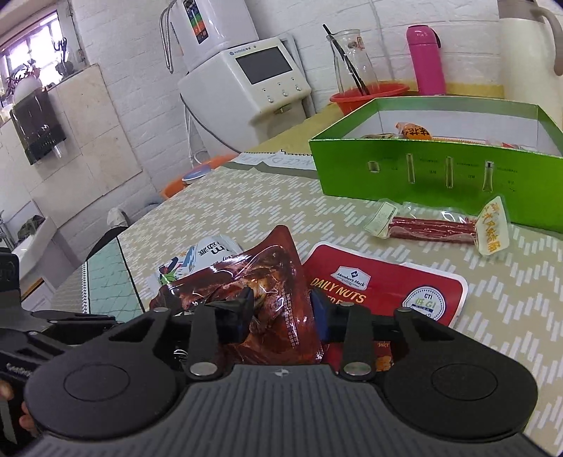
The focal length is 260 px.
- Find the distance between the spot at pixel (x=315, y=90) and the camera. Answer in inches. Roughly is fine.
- 30 in
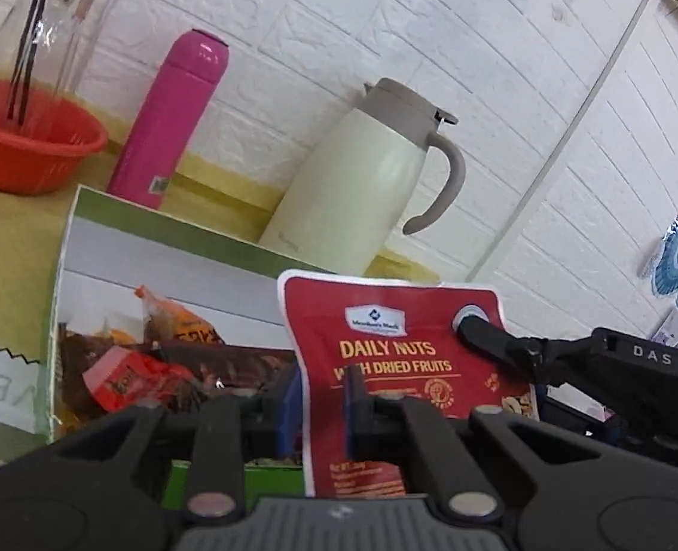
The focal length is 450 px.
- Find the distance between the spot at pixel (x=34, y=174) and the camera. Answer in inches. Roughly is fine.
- 12 in
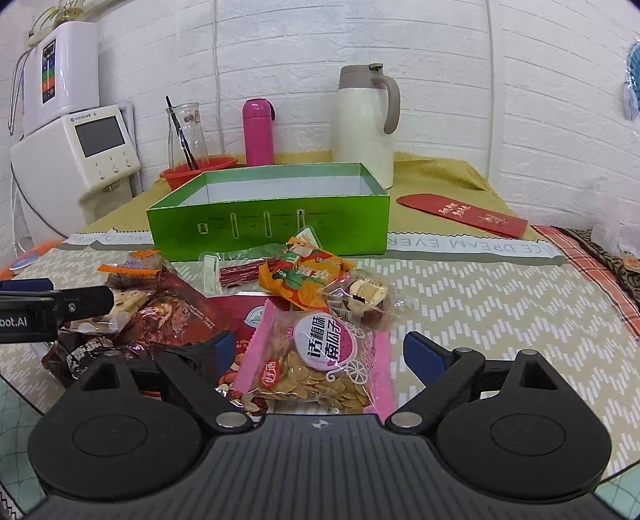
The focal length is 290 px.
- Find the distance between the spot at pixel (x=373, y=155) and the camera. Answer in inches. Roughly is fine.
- 22 in
